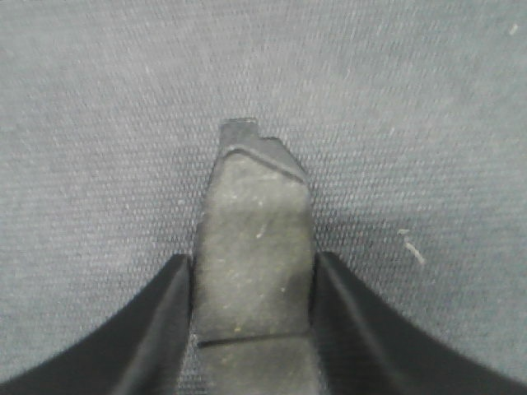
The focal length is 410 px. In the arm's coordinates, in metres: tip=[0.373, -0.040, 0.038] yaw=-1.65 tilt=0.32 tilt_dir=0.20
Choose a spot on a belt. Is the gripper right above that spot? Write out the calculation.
Belt: pixel (257, 255)
Going straight down, the gripper lands at: (254, 280)
Offset right in the picture: about 0.001 m
Offset up in the picture: about 0.008 m
Picture right, in the arm's axes = (cos(yaw), sin(yaw)) = (cos(-1.65), sin(-1.65)) = (-0.079, -0.997)
Picture up, in the arm's axes = (-sin(yaw), cos(yaw)) = (0.997, -0.079)
Move = offset right * picture right + offset up * picture up = 0.001 * (-0.079, -0.997) + 0.008 * (0.997, -0.079) = (0.008, -0.002) m
Target = tip + move = (0.373, -0.040) + (0.008, -0.002) = (0.381, -0.042) m
Distance to move = sqrt(0.008^2 + (-0.002)^2) = 0.008 m
Lined up (within 0.02 m)? 0.008 < 0.02, so yes
